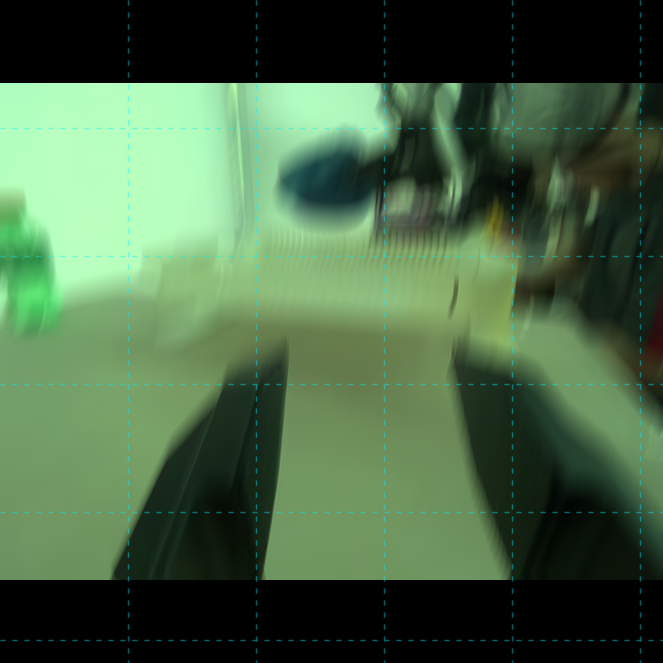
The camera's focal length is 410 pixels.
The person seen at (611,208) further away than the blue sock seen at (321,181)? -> Yes.
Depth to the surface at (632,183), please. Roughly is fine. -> 843 mm.
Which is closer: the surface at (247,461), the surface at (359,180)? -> The surface at (247,461).
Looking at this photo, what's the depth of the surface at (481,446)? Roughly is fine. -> 84 mm.
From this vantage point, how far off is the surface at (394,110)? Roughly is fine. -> 305 mm.
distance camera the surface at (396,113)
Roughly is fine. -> 306 mm.
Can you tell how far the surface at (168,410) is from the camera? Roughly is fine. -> 329 mm.
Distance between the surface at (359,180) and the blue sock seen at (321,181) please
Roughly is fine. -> 34 mm.
